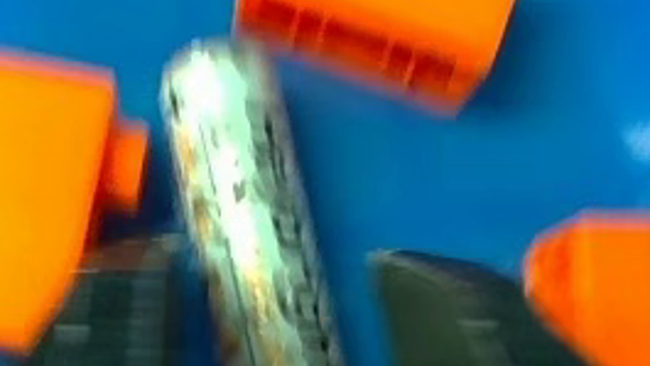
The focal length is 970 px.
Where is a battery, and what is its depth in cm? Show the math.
Position in the image: (239, 185)
Opposite edges: (199, 264), (311, 238)
Span in pixels = √((311 - 199)² + (264 - 238)²) = 115 px
Physical span ≈ 1.3 cm
Depth = focal length · physical span / span in pixels = 970 · 1.3 / 115 = 11.0 cm
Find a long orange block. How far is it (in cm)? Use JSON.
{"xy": [33, 153], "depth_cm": 9.9}
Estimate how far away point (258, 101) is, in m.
0.108
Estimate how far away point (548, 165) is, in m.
0.118
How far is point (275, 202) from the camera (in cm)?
10.6
